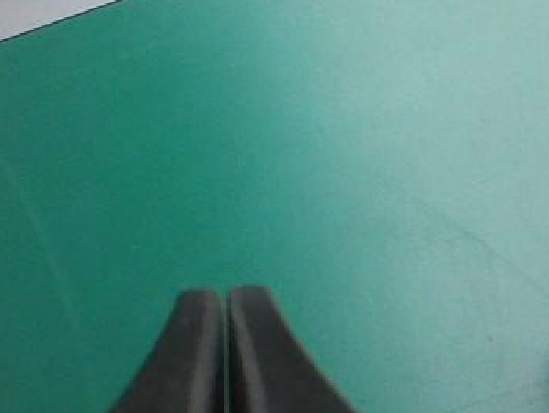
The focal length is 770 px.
I want to know how far the point at x=480, y=211 is from the camera. Measure in centimeters.

40.2

Is the point at x=248, y=379 nearer the camera than the point at x=308, y=344, or is it the reverse?

point at x=248, y=379

what is distance of the point at x=130, y=126 to the camera
Measure in centimeters.

48.2

I'd like the distance from the camera to the point at x=225, y=5. Measure in centimeters.

50.9

How far does the camera sit from the point at x=38, y=165 (centimeters)?

48.6

What distance is the point at x=301, y=121 from the camera at (centimeters)?

45.3

What is the direct line distance between the point at x=308, y=344 and the point at x=225, y=5 (centimeters)?

23.8

